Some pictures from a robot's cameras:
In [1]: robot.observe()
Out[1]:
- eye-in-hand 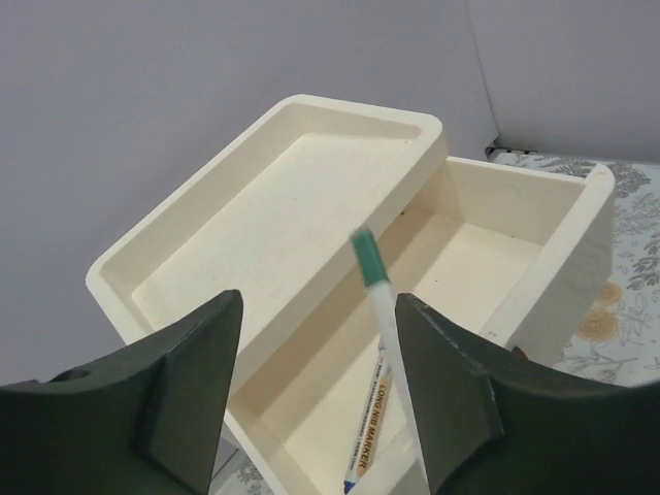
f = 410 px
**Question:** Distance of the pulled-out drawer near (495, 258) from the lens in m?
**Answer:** I'd estimate 0.303 m.

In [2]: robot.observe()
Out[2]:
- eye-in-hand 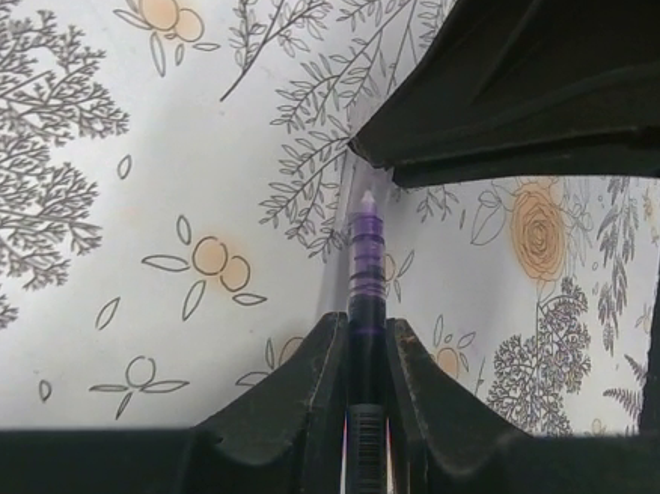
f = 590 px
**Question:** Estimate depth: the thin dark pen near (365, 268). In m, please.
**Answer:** I'd say 0.153 m.

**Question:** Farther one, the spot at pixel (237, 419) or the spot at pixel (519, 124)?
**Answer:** The spot at pixel (519, 124) is the farther one.

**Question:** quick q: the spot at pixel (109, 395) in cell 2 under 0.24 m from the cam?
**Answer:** Yes

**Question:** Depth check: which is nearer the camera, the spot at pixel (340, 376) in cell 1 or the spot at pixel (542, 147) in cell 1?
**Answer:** The closer one is the spot at pixel (340, 376) in cell 1.

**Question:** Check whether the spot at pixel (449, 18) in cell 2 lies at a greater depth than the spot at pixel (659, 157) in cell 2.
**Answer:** Yes

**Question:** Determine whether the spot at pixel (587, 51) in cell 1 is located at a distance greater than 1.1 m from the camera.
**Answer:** No

